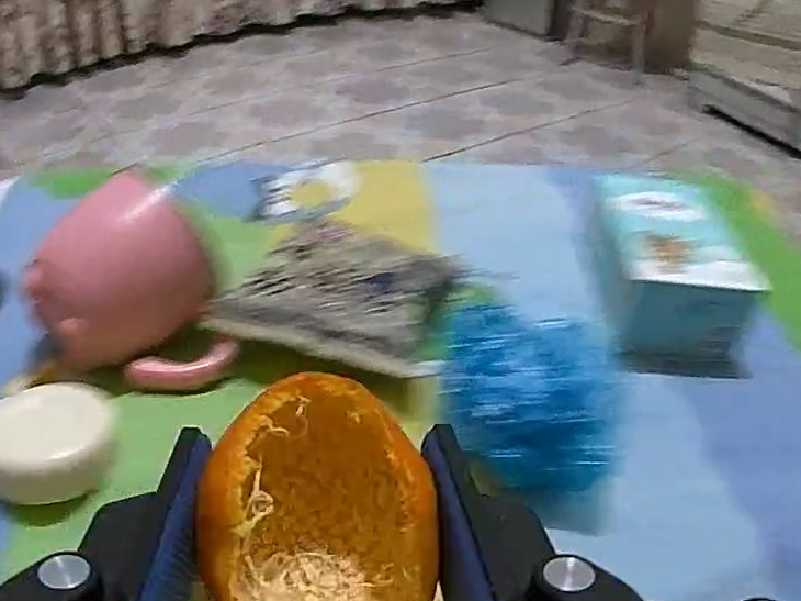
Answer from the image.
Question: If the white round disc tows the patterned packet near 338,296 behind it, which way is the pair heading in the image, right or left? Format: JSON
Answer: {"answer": "left"}

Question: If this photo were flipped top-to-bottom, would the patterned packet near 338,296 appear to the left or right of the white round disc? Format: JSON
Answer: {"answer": "right"}

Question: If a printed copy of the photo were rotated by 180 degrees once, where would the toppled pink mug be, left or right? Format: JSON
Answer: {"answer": "right"}

